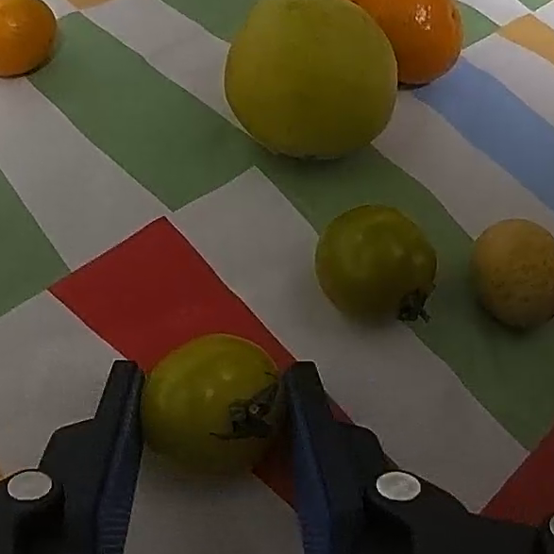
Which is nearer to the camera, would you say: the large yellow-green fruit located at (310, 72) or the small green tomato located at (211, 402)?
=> Between the large yellow-green fruit located at (310, 72) and the small green tomato located at (211, 402), the one more in the foreground is the small green tomato.
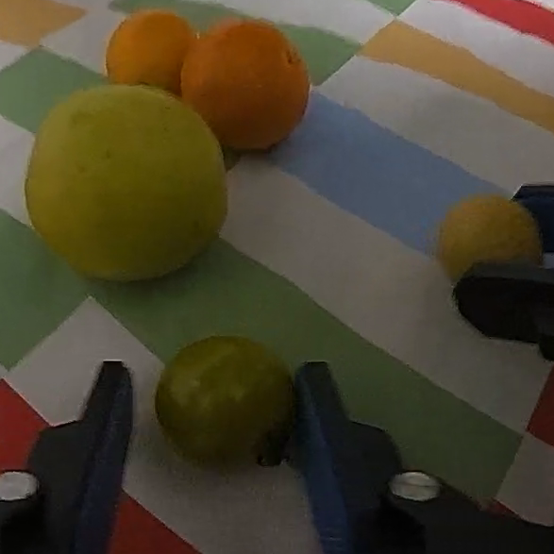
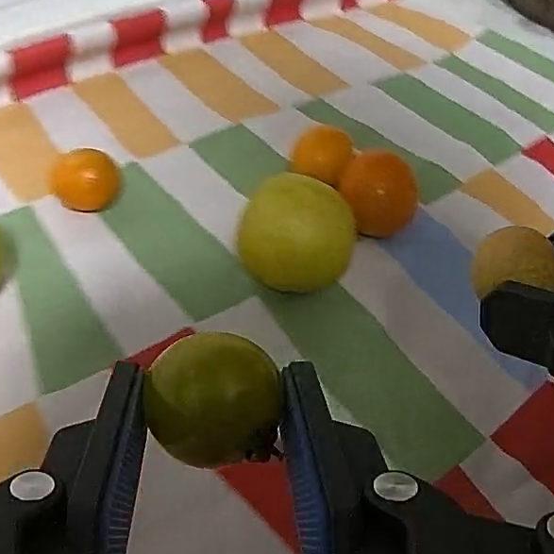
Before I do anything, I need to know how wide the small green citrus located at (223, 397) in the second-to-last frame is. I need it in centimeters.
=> Edge to edge, the small green citrus located at (223, 397) in the second-to-last frame spans 2.8 cm.
